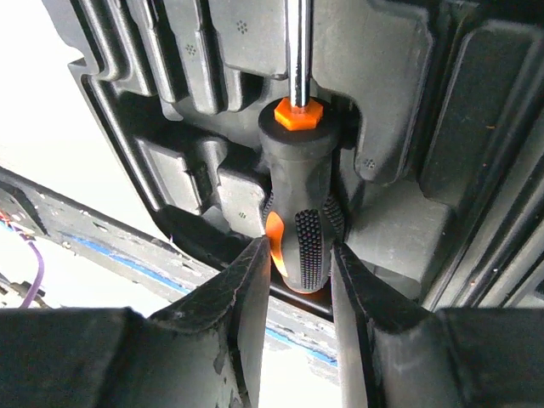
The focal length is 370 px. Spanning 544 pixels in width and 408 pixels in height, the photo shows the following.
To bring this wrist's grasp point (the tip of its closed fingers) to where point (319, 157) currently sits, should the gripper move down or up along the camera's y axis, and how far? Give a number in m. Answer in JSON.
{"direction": "up", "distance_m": 0.031}

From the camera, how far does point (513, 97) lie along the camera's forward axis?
0.244 feet

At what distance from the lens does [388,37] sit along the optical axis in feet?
0.25

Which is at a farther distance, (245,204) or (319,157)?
(245,204)

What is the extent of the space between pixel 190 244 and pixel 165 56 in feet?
0.32

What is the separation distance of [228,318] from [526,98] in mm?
78

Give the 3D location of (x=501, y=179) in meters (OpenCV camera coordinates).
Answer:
(0.060, -0.006, 0.090)

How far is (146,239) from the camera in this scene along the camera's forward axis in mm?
310

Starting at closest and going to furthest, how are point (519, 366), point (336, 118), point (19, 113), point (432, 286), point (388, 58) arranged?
point (519, 366) < point (388, 58) < point (336, 118) < point (432, 286) < point (19, 113)

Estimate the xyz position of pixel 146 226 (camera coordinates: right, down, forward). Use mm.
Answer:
(-96, 17, 294)

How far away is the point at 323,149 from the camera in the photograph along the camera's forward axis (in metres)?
0.11

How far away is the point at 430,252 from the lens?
0.396 ft

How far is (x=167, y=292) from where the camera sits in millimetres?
373

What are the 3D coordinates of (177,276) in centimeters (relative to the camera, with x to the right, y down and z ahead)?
(-8.2, 6.4, 33.3)

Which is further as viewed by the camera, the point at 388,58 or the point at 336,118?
the point at 336,118

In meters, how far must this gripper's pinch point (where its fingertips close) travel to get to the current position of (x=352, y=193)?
0.04

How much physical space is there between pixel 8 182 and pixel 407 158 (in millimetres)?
404

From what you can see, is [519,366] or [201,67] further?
[201,67]

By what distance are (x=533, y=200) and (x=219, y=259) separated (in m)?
0.14

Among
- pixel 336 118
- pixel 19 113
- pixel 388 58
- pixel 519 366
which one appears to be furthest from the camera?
pixel 19 113

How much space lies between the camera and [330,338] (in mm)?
267

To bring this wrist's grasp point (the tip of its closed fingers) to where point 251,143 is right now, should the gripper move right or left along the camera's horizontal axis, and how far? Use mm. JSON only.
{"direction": "left", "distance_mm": 20}

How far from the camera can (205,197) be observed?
0.16 m

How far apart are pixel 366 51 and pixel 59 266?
55.0cm

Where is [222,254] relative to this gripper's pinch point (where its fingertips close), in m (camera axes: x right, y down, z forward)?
(-0.036, 0.008, 0.036)

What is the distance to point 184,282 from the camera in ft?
1.10
